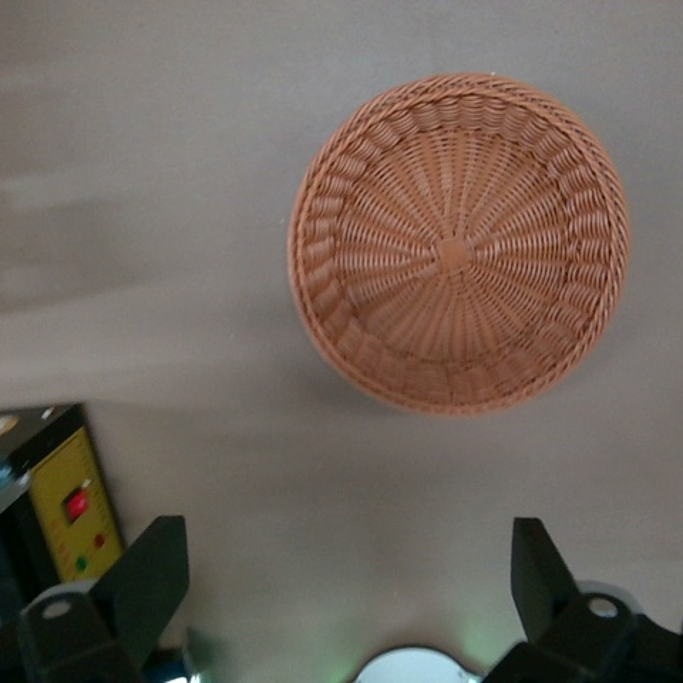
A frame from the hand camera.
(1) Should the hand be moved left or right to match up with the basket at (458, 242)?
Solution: Right
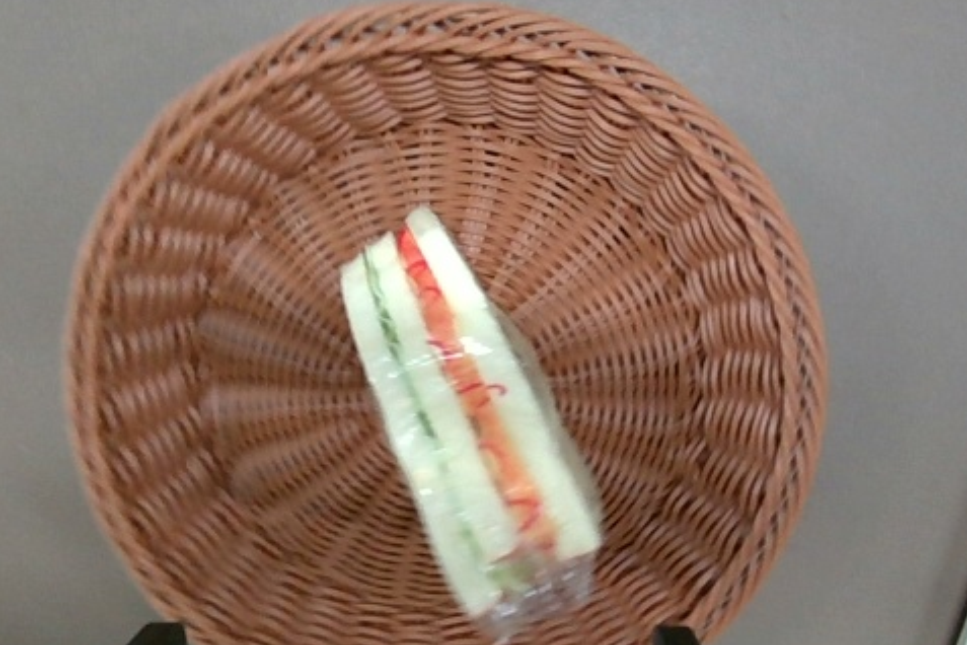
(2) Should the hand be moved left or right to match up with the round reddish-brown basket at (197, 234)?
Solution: Left
